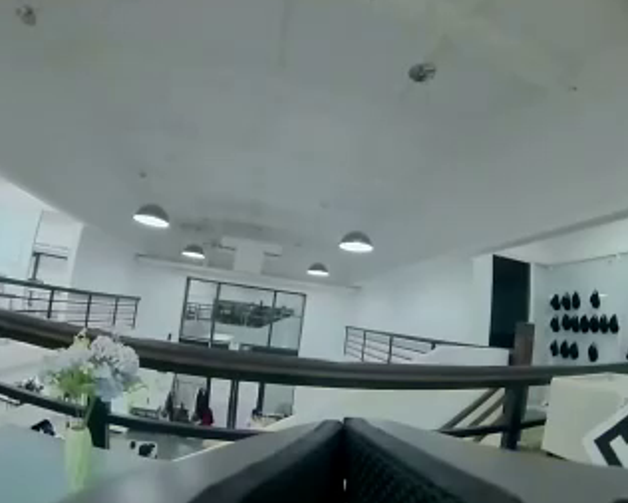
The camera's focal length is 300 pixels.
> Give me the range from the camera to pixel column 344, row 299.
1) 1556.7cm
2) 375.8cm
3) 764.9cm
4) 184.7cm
3)
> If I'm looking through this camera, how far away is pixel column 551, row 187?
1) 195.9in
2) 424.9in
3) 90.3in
3)
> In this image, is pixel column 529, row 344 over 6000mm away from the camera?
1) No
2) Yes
1)
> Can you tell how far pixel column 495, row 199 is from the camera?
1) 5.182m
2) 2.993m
2)
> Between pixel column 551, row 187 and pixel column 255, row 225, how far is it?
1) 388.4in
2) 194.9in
2)
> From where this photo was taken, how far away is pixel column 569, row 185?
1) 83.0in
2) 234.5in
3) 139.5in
1)
